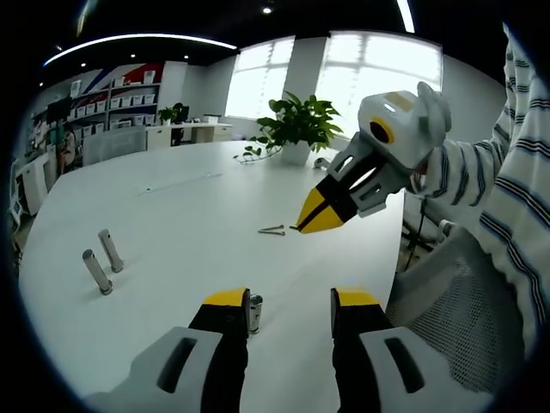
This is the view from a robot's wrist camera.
> Is it pixel (395, 79) or pixel (302, 303) that's closer to the camera?
pixel (302, 303)
> Estimate the distance from the camera to pixel (357, 274).
28.3 cm
> Tell me the distance between pixel (412, 278) and pixel (157, 280).
40.5 cm
